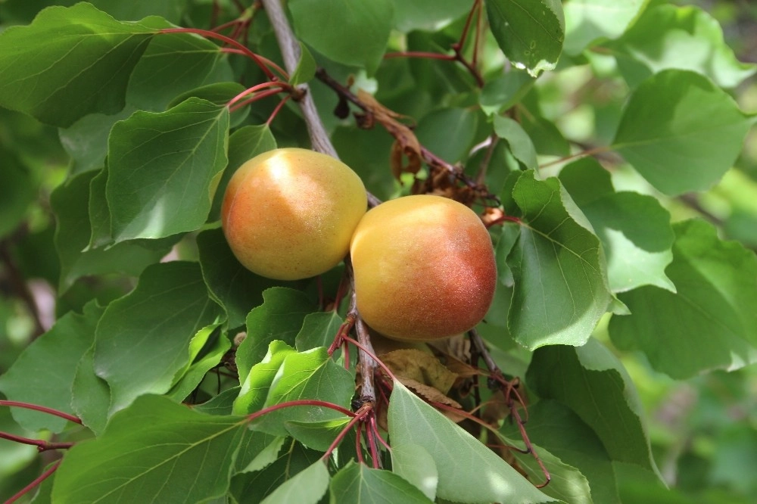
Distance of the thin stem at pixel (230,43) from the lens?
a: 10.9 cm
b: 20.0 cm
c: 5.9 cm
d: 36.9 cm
d
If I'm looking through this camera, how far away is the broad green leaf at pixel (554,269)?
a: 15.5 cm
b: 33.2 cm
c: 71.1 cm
b
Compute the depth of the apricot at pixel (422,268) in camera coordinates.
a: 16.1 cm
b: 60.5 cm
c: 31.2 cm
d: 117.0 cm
c
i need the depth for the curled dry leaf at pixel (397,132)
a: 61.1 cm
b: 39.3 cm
b
